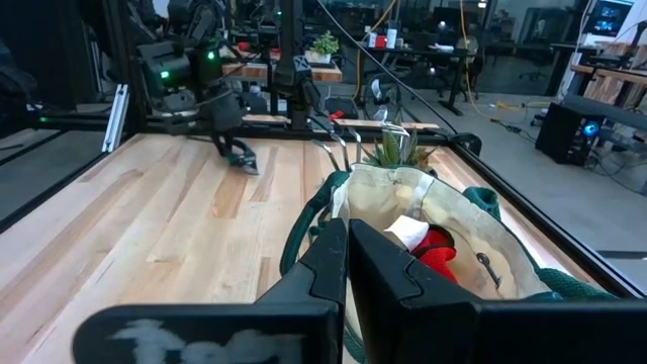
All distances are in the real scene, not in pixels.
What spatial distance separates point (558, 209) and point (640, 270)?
68.8 centimetres

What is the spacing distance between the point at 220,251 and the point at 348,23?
156.86 inches

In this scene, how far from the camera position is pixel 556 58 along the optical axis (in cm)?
438.0

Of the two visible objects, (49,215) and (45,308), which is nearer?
(45,308)

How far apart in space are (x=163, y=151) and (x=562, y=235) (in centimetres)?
70.1

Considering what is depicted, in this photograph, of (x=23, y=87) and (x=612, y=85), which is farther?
(x=612, y=85)

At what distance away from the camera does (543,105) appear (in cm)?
468.7

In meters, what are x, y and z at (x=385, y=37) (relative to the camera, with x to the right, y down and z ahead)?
(0.711, -1.625, 3.680)

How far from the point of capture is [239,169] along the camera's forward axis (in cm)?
60.8

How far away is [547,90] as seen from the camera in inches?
180.97

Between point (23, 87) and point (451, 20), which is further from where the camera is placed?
point (451, 20)

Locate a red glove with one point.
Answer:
(436, 248)

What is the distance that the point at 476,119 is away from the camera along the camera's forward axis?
4.764 metres

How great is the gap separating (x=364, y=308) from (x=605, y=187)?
3.954 meters

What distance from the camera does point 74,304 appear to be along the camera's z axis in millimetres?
315

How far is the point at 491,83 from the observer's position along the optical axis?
4.571 metres

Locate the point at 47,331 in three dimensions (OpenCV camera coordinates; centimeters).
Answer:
(-24.5, 13.2, 28.9)

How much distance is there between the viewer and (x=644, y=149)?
314.0 centimetres
